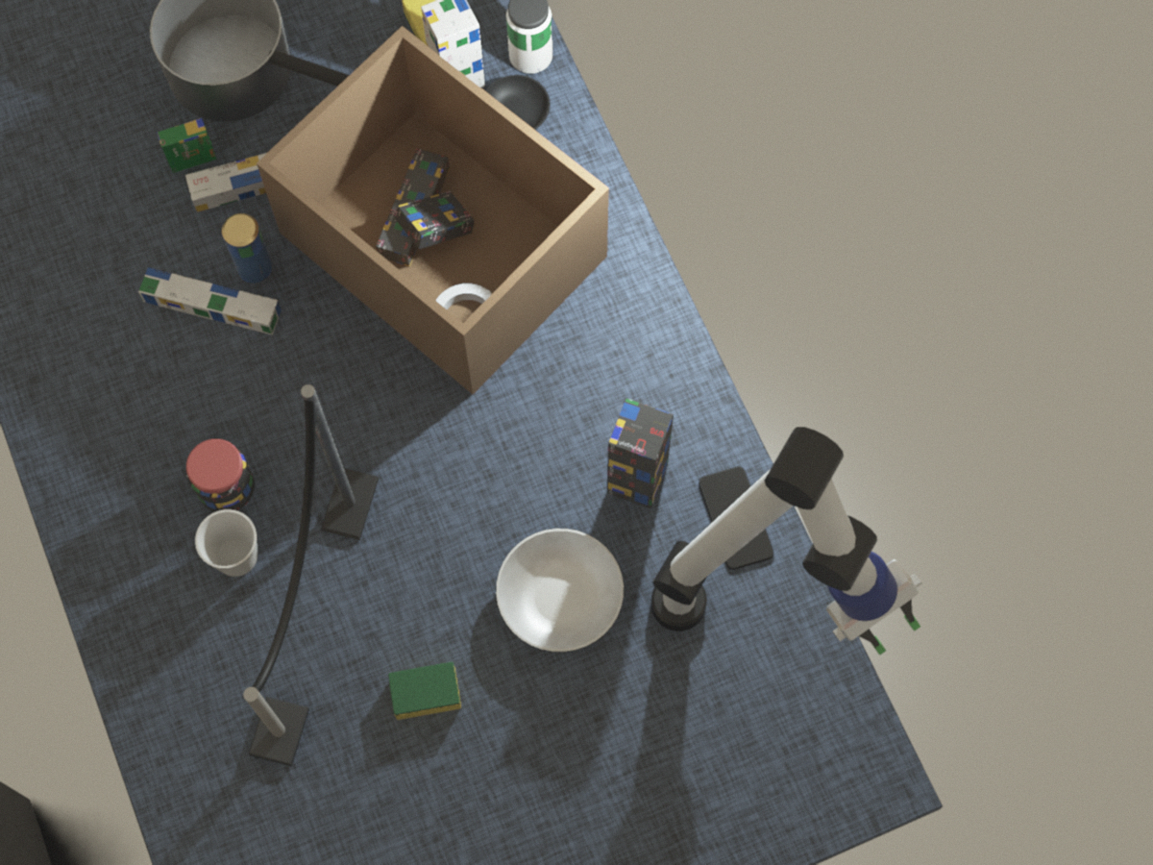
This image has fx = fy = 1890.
> Looking at this photo, what's the depth of the spot at (750,355)? (in centimetres) Round it.
382
> Looking at this photo, what's the depth of the box at (209,301)? (in centimetres) Round it.
280
> Looking at this photo, what's the depth of the spot at (420,167)? (in centimetres) Round it.
287
